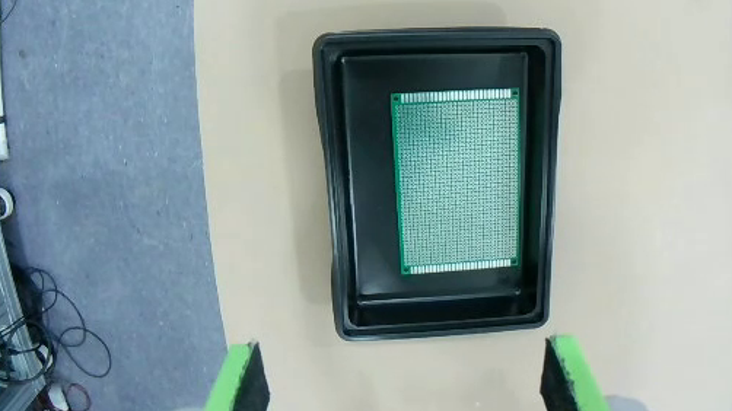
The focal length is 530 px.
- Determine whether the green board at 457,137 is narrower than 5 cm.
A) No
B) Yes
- A
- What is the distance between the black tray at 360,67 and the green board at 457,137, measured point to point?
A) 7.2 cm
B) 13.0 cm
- A
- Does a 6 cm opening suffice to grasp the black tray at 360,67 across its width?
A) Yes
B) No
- B
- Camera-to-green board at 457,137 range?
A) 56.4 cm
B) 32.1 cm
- B
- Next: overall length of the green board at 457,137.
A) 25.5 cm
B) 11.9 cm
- B
